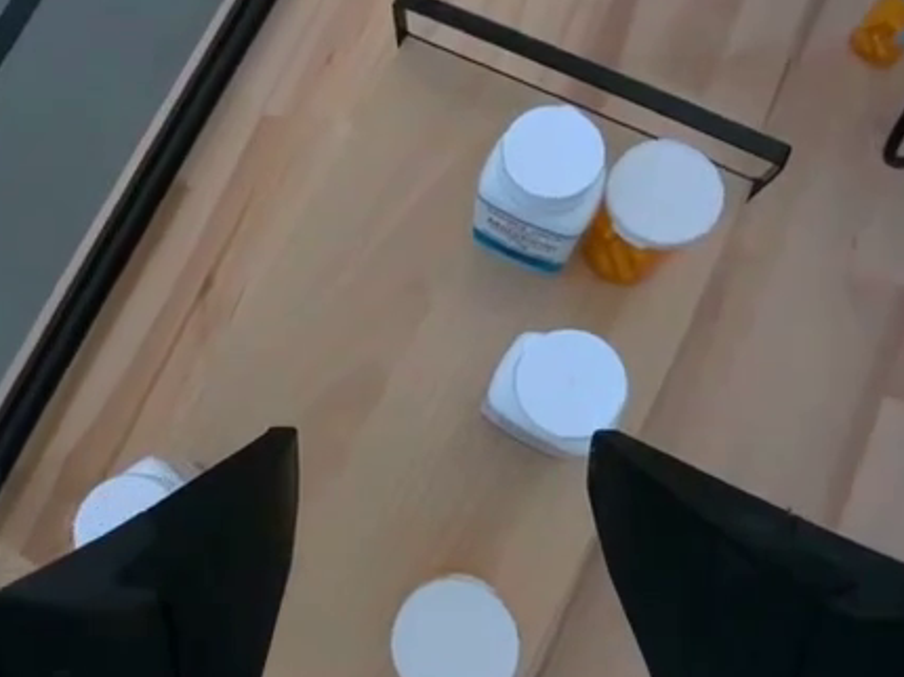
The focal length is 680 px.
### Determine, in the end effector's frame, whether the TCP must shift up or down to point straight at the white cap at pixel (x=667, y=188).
Move the gripper up.

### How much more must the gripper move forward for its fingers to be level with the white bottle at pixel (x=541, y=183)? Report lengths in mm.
Roughly 164 millimetres.

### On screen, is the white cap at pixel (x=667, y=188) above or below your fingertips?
The white cap at pixel (x=667, y=188) appears above the fingertips in the picture.

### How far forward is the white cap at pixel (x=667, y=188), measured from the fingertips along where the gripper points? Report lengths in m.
Roughly 0.179 metres.

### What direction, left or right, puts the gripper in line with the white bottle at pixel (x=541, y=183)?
From what I can see, right.

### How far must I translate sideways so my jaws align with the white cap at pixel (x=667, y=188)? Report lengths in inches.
From here, 3.9 inches right.

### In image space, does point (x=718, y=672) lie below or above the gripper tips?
In the photo, point (x=718, y=672) is below the gripper tips.

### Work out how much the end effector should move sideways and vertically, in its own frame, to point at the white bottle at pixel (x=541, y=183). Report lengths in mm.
Go 45 millimetres right and 26 millimetres up.

